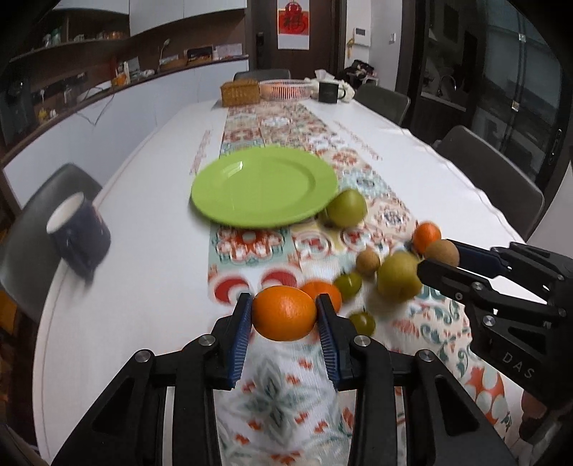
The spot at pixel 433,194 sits 13.3 inches from the camera.
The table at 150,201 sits 12.7 inches from the camera.
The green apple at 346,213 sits 9.5 inches from the camera.
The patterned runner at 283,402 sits 5.6 inches from the camera.
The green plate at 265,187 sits 12.8 inches from the camera.
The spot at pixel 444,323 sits 7.0 inches from the camera.
